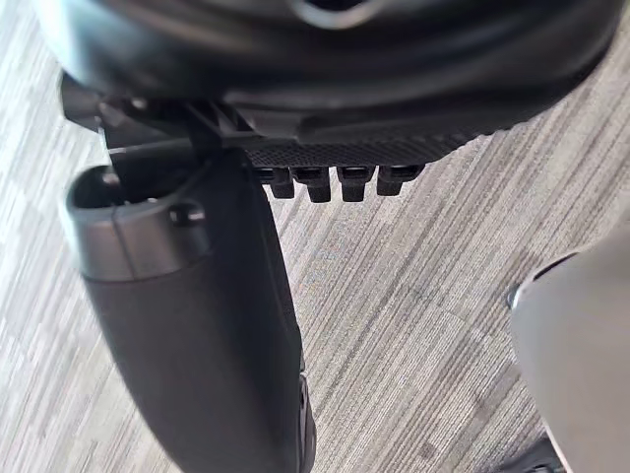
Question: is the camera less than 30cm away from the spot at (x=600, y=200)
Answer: no

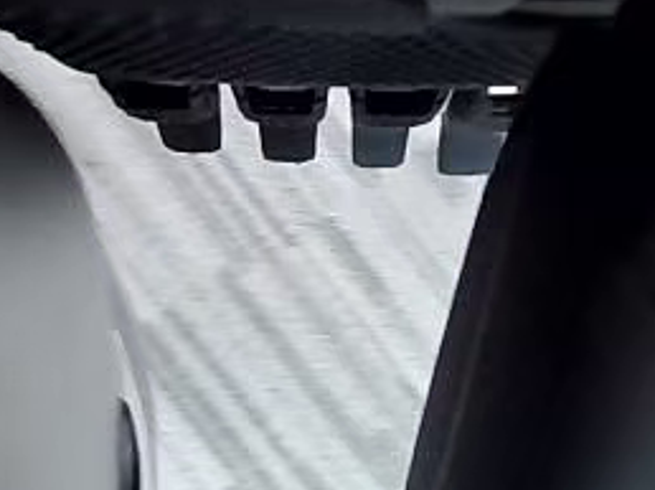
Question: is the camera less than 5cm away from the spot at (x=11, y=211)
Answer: no

